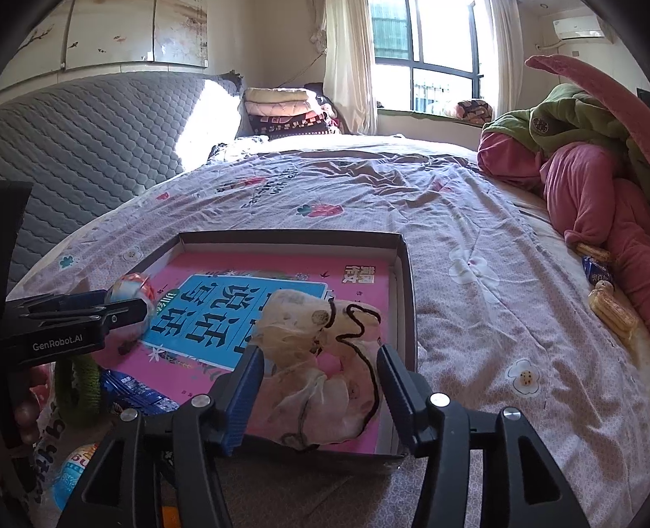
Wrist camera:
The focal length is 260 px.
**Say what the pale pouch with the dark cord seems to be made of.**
Thin, sheer fabric.

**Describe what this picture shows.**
Black gripper jaws reach over a bed where a sheer drawstring pouch sits in a dark-rimmed box with a pink and blue printed bottom, with folded fabrics, rumpled bedding and a bright window behind.

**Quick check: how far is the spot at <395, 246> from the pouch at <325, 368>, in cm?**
18.6

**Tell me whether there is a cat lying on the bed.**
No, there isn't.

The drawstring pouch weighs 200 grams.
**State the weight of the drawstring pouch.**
200 grams

